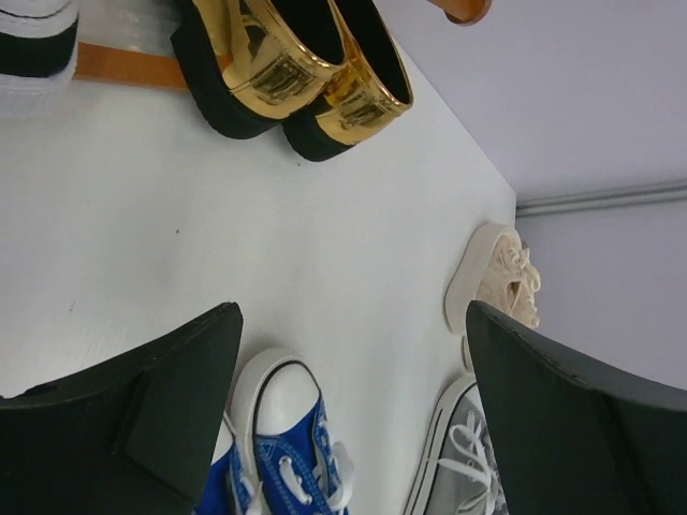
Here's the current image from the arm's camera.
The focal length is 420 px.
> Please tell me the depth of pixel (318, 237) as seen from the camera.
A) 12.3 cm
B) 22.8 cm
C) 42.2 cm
C)
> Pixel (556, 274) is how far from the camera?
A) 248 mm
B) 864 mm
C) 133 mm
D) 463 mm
B)
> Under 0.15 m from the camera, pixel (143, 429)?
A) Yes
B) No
A)
